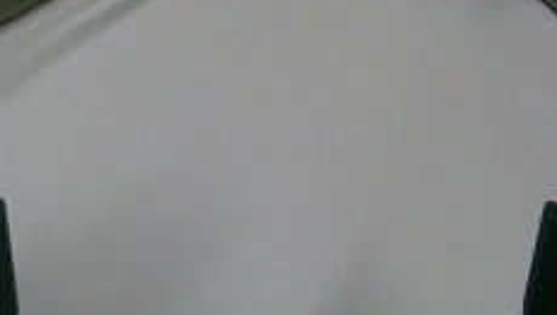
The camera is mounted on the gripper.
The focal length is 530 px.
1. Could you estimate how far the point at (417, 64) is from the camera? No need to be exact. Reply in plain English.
Maybe 10 inches.
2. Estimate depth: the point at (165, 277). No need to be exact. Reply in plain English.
Approximately 6 inches.
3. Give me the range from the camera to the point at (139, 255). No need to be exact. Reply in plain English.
Around 6 inches.
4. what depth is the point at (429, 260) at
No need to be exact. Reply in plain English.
The depth is 7 inches.
